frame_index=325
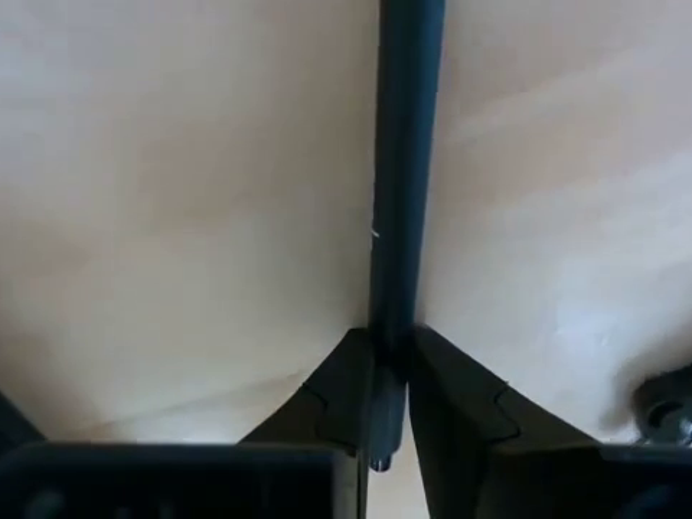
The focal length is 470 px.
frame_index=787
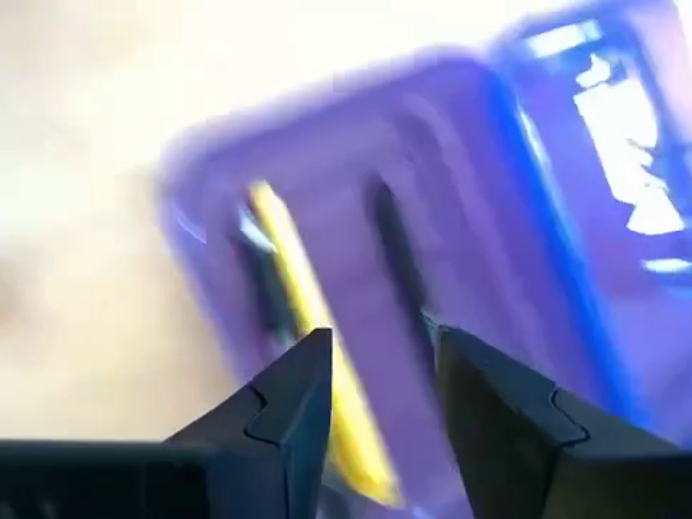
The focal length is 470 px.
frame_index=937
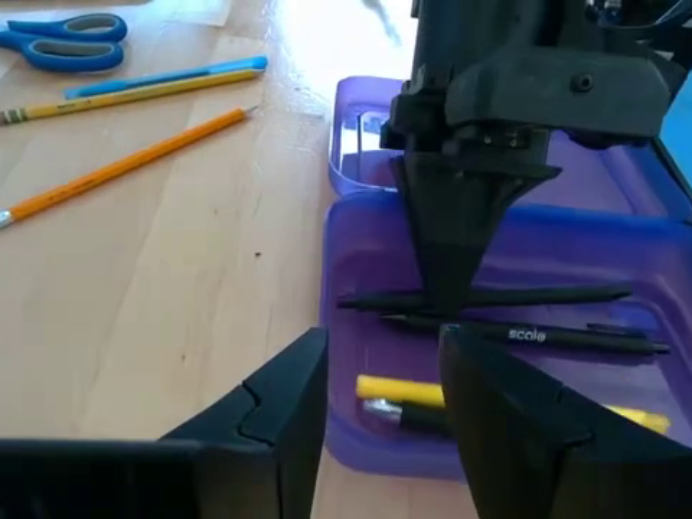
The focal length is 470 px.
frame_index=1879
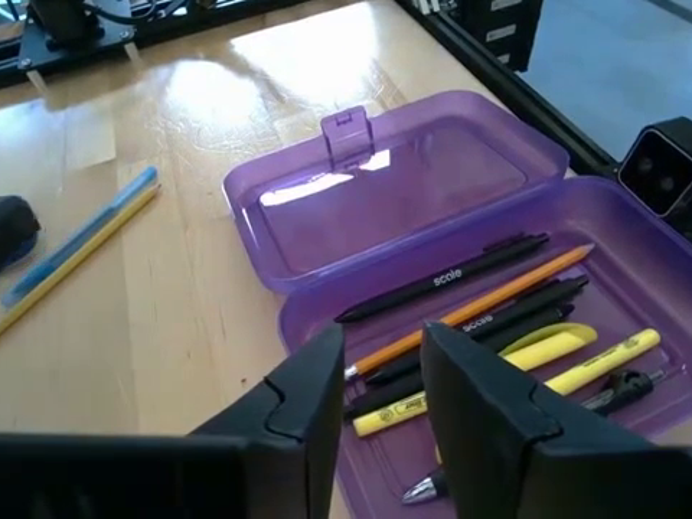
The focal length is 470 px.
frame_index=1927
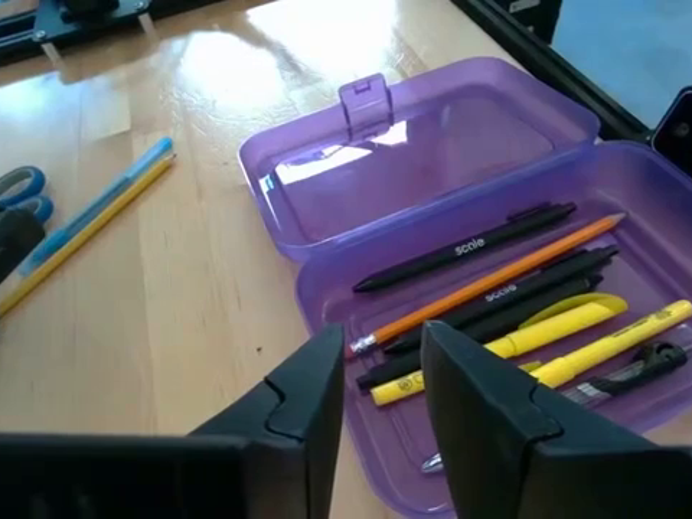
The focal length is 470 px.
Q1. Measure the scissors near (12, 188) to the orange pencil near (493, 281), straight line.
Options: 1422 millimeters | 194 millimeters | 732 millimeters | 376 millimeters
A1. 376 millimeters

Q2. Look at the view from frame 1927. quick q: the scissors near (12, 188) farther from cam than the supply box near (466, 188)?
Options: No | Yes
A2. Yes

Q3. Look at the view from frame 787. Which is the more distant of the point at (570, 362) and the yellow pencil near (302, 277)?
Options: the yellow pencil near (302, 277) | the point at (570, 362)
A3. the point at (570, 362)

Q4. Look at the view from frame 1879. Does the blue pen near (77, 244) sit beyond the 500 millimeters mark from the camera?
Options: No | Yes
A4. No

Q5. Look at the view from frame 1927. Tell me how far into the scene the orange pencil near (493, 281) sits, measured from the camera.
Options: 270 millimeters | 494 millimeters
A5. 270 millimeters

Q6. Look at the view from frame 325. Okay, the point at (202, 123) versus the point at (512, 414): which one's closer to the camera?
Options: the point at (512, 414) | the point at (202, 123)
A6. the point at (512, 414)

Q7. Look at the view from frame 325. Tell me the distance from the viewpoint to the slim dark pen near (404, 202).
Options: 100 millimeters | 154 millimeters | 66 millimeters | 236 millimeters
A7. 100 millimeters

